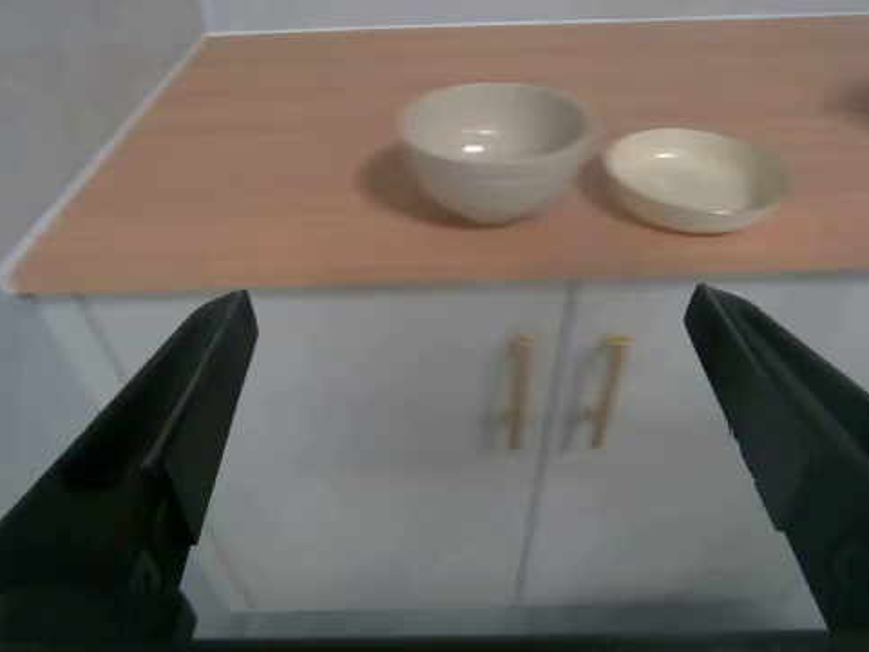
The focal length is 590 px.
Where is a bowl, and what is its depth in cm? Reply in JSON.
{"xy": [495, 136], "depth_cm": 49.1}
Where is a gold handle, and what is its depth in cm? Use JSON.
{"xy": [600, 413], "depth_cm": 55.5}
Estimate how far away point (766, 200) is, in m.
0.457
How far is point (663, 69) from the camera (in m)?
0.699
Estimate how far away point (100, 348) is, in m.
0.478
